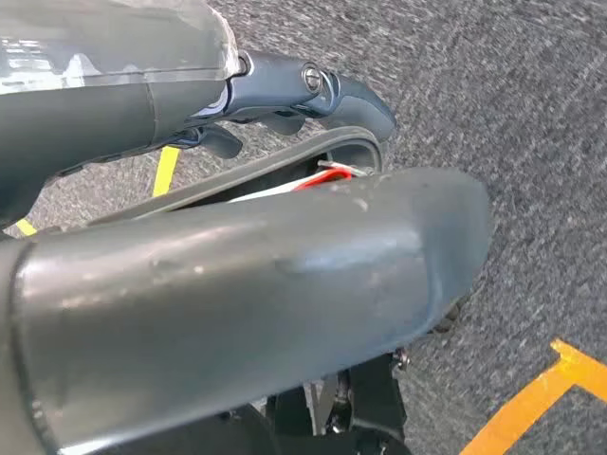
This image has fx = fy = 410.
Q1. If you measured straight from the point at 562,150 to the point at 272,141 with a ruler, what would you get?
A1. ~25.1 cm

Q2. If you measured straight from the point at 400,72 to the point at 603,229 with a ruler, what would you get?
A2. ~19.9 cm

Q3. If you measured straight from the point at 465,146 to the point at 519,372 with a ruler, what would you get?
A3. ~20.2 cm

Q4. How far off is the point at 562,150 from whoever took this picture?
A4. ~31.7 cm

